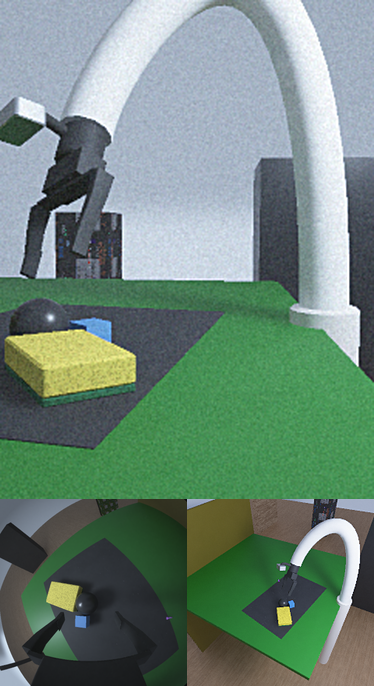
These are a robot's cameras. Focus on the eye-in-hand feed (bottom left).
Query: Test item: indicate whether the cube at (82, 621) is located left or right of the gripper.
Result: Left.
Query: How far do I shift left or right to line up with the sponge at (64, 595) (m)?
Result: Left 0.07 metres.
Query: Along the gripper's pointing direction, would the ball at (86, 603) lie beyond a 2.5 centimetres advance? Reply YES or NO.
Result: YES.
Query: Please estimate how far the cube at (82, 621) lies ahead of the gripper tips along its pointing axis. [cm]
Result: Around 5 centimetres.
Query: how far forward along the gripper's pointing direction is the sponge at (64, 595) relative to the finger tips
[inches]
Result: Around 4 inches.
